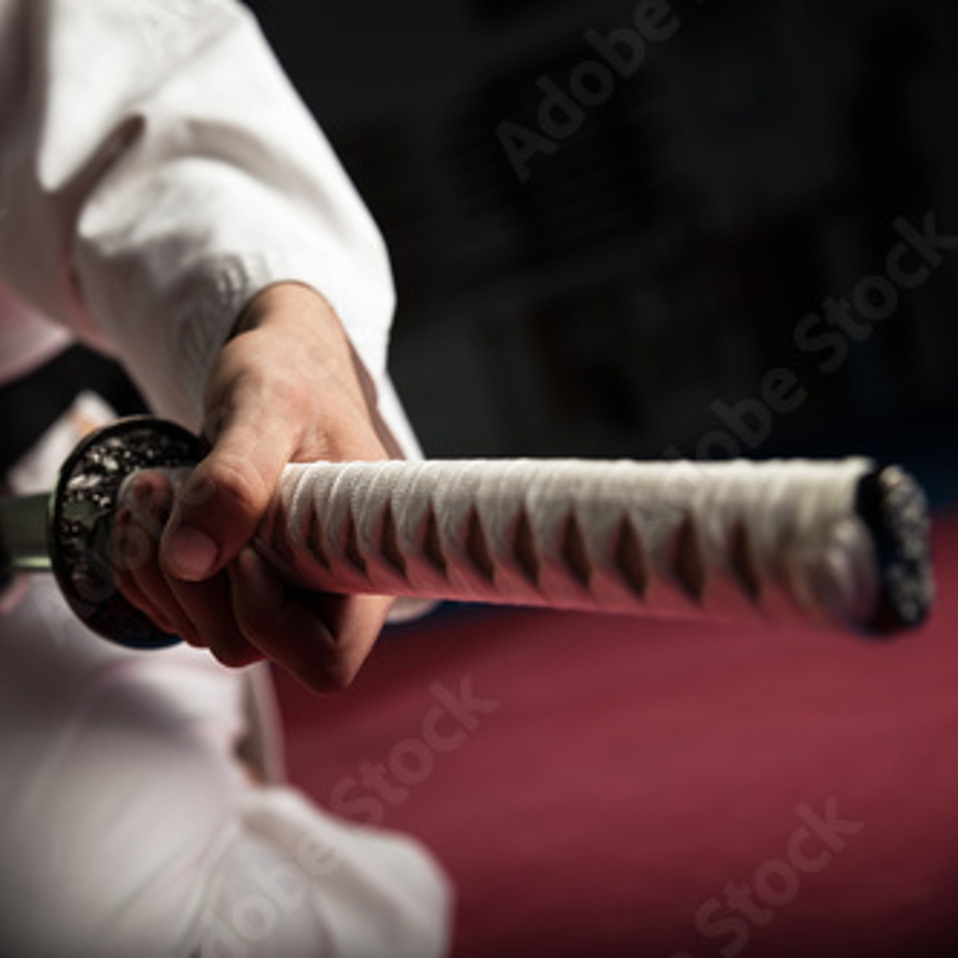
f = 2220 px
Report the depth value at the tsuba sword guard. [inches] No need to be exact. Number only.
31
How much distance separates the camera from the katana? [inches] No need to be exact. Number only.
27
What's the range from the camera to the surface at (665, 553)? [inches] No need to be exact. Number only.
24
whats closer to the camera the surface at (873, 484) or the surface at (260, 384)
surface at (873, 484)
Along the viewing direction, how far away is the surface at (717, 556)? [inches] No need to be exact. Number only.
24
